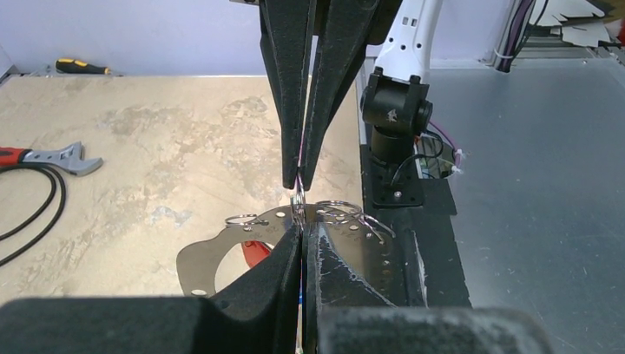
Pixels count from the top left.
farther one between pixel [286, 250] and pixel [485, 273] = Pixel [485, 273].
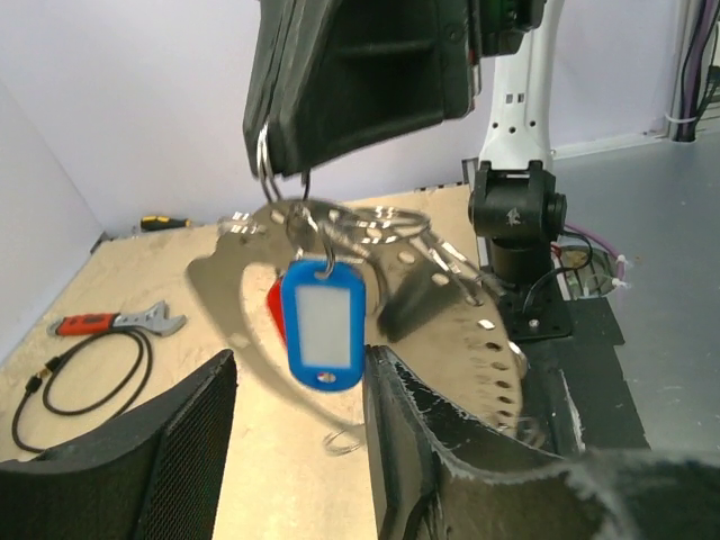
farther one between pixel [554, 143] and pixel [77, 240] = Pixel [77, 240].
